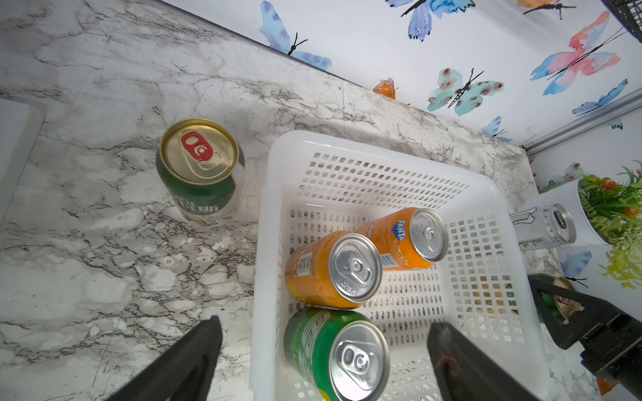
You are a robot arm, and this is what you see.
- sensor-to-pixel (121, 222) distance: 23 cm.
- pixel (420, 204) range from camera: 36 cm.
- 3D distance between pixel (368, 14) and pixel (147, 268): 44 cm.
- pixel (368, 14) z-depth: 35 cm.
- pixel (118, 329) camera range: 21 cm.
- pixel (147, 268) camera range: 23 cm.
